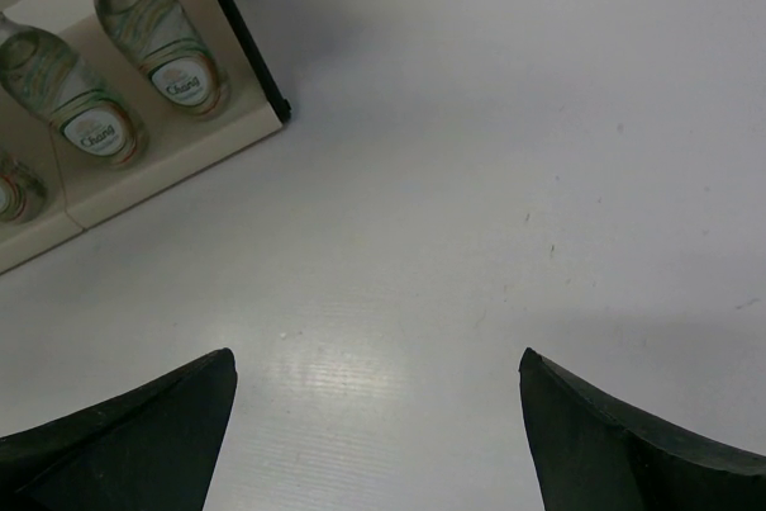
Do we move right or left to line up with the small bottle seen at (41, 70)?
left
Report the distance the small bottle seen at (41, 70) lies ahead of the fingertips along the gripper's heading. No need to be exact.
31 centimeters
